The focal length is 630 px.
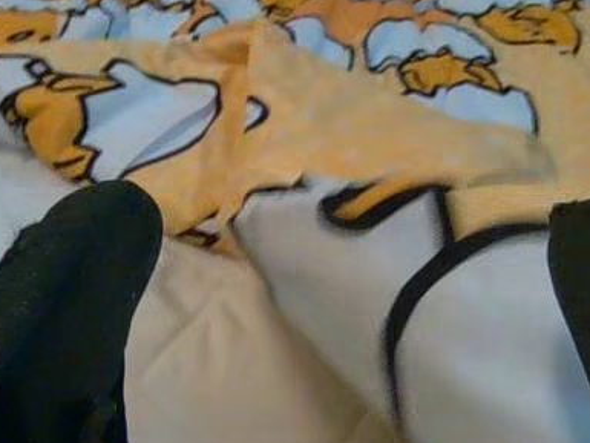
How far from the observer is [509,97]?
53.2 cm

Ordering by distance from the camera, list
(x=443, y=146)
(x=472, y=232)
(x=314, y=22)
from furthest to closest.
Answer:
(x=314, y=22)
(x=443, y=146)
(x=472, y=232)

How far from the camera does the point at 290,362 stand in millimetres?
355

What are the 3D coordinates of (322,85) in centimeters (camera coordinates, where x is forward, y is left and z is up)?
(44.5, -2.0, 9.9)

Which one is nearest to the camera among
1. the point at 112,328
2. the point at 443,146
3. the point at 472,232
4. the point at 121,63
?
the point at 112,328

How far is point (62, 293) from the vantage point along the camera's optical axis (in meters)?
0.07

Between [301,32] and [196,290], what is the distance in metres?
0.32

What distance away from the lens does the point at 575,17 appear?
0.66 meters

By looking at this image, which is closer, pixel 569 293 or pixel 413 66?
pixel 569 293

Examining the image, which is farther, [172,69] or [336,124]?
[172,69]

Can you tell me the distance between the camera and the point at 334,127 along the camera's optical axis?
1.334 ft

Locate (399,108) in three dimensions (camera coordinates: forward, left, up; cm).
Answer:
(43.0, -7.3, 7.9)

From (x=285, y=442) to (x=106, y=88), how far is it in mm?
292

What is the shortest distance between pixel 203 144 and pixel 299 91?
0.08 m

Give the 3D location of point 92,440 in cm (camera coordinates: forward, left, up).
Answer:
(7.7, 2.4, -2.6)

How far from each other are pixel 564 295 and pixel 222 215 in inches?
12.30

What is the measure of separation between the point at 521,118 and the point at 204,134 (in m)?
0.26

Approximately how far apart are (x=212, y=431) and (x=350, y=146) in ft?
0.60

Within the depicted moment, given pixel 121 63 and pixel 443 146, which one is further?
pixel 121 63

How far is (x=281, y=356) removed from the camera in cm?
35.7

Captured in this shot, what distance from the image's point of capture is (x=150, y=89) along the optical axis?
1.588 ft

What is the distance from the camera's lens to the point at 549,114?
518 mm

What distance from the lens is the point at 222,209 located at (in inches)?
15.78
